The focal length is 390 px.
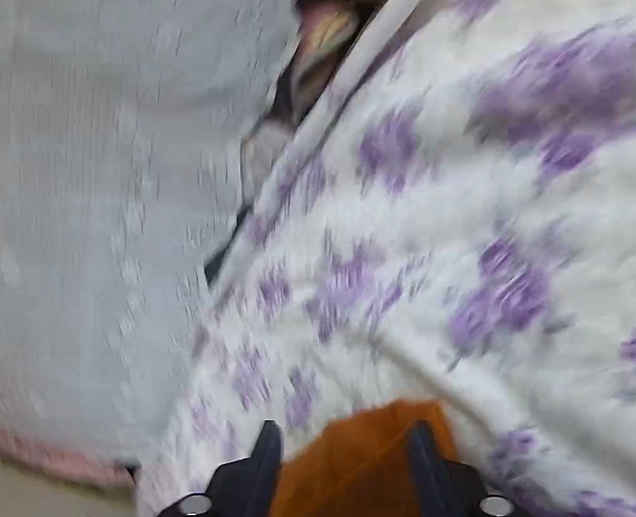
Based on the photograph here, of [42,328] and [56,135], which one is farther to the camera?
[42,328]

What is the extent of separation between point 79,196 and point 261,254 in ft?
1.307

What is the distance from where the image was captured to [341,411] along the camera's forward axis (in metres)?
0.177

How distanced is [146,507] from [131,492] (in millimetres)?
902

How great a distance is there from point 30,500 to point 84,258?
1579 mm

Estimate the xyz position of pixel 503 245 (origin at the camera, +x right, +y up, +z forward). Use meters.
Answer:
(0.061, 0.006, 0.121)

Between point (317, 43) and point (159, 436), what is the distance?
0.985 m

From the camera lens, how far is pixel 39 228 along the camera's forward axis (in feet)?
1.827

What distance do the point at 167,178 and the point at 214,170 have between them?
76 millimetres

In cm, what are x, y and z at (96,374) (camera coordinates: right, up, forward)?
(-51.2, -23.7, 76.4)

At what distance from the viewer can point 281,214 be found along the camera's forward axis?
318 millimetres

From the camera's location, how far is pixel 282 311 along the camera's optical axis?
0.288 meters

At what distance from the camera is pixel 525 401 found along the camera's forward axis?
9.0cm

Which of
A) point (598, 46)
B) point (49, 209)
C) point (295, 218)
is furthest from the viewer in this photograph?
point (49, 209)

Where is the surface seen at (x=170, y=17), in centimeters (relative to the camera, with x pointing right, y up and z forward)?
(-17.4, 29.1, 37.6)

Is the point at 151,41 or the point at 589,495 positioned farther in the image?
the point at 151,41

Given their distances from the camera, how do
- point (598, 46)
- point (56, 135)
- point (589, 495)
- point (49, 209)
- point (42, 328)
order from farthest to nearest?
1. point (42, 328)
2. point (49, 209)
3. point (56, 135)
4. point (598, 46)
5. point (589, 495)

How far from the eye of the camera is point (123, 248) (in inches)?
23.64

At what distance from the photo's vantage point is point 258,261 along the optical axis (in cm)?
34.4

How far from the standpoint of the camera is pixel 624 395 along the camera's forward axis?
64 mm

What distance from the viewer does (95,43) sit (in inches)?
15.36

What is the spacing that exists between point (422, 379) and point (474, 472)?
5.0 centimetres

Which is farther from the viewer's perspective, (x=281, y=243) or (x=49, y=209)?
(x=49, y=209)
